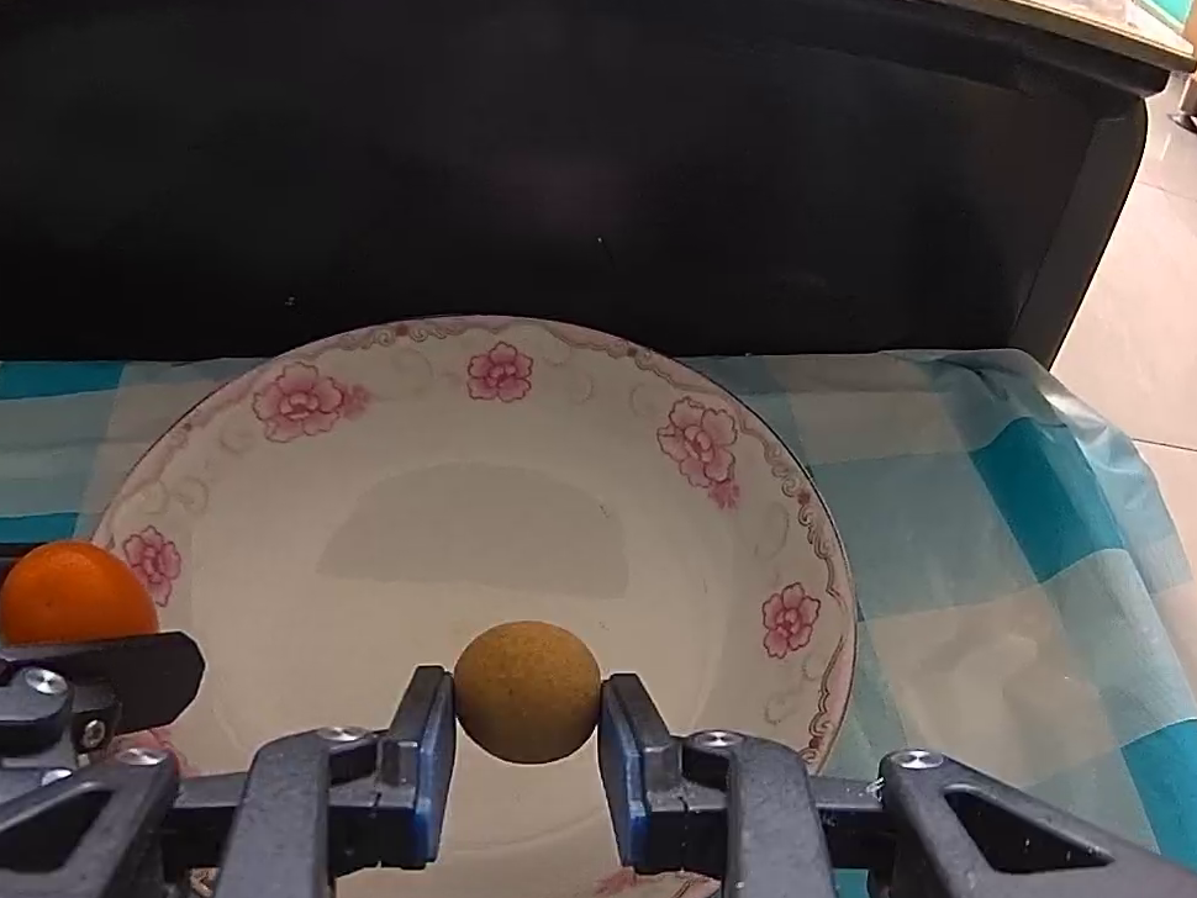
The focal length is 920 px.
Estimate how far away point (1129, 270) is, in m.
0.874
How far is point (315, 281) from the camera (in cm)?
27.4
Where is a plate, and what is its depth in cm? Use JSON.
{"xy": [291, 413], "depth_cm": 24.1}
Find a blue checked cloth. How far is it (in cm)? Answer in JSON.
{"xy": [1007, 561], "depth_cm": 22.7}
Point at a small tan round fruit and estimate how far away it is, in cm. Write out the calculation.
Location: (526, 691)
Edges: (528, 621), (528, 765)
Span in the image = 765 − 621 = 144 px
True span ≈ 2.2 cm
Distance = focal length × true span ÷ span in the image = 920 × 2.2 ÷ 144 = 14.1 cm
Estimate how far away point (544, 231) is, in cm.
26.0
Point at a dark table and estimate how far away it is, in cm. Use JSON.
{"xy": [390, 142], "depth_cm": 24.1}
